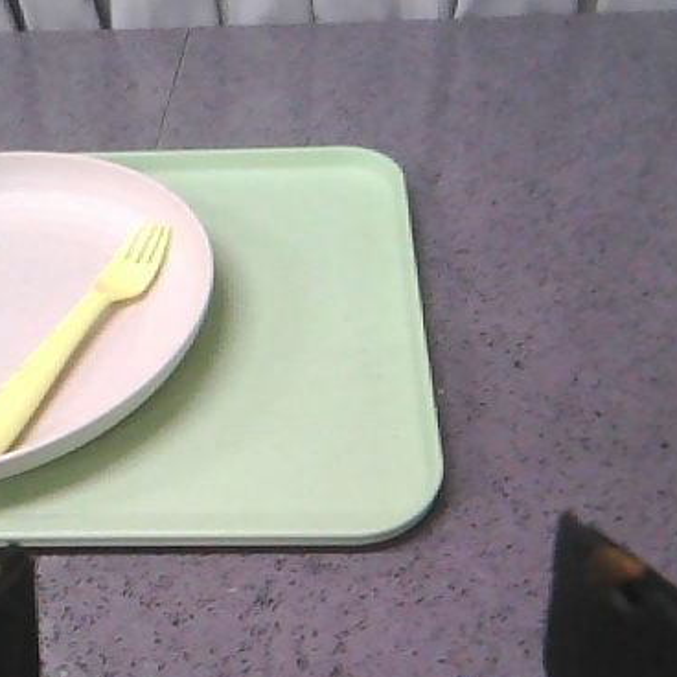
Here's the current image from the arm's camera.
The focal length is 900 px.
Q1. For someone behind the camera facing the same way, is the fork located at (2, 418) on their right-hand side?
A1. No.

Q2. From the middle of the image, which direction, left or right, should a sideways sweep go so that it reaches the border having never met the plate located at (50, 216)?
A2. Right.

